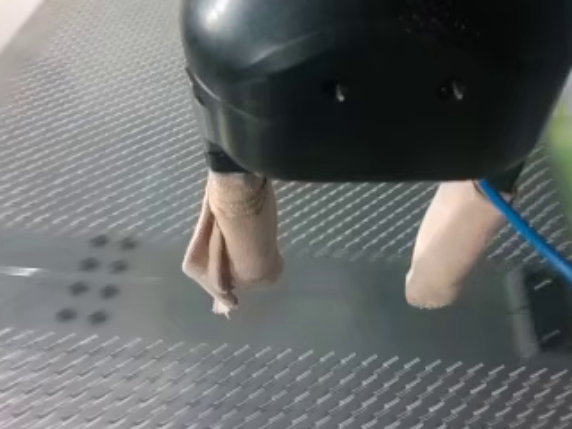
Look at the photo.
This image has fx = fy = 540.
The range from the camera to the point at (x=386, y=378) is 48.8 cm.
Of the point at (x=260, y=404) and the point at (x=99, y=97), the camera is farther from the point at (x=99, y=97).
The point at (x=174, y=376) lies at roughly 48.5 cm from the camera.
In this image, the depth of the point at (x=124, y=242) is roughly 58.9 cm.
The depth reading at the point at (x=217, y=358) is 49.7 cm.
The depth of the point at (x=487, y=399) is 47.5 cm.
